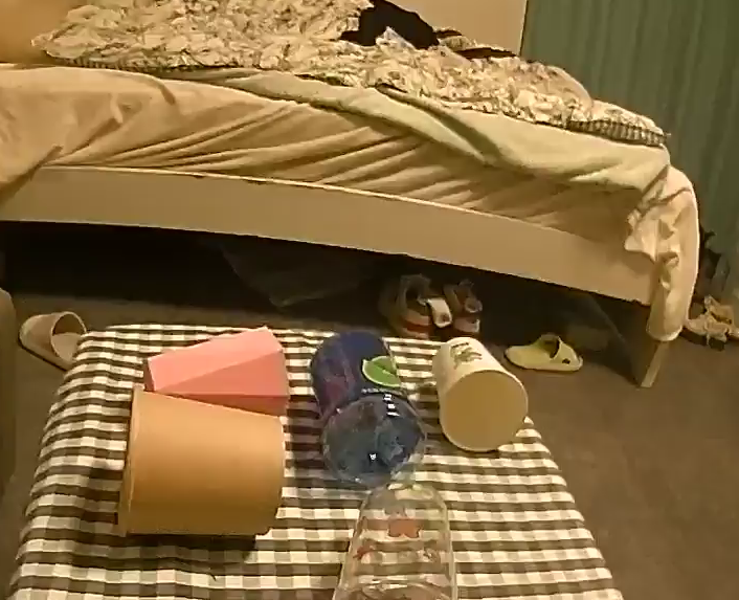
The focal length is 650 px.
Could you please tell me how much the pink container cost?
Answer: Sorry, I can't tell its price.
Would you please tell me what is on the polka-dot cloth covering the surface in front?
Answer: The cloth is actually checkered, with cups on it.
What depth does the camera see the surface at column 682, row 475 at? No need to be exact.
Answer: about 5 feet
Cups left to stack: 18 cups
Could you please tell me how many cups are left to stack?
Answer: There are 18 cups left to stack.
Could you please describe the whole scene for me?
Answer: Several cups and containers are lying on a surface covered with a checkered cloth, in front of a bed with rumpled bedding. Some shoes and slippers are on the floor near and under the bed, and a greenish curtain-like surface is visible at the upper right.
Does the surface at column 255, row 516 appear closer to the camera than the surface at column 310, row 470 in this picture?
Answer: yep
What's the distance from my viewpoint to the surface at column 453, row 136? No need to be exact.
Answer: about 5 feet
